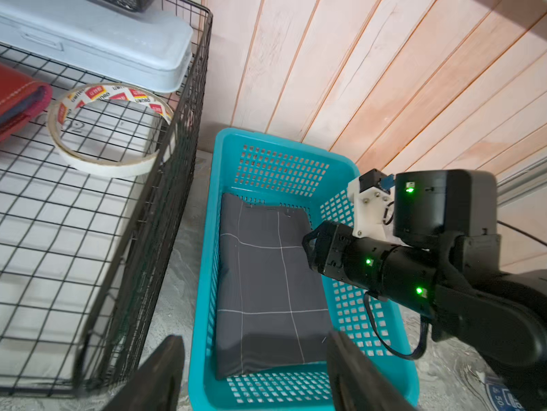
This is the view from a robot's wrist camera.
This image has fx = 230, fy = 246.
| the basket at (208, 248) depth value | 26.2 cm |
| distance camera to the pillowcase at (267, 277) | 33.8 cm |
| the tape roll at (110, 132) depth | 17.1 cm |
| the basket at (208, 248) to the pillowcase at (267, 277) straight line | 11.4 cm |
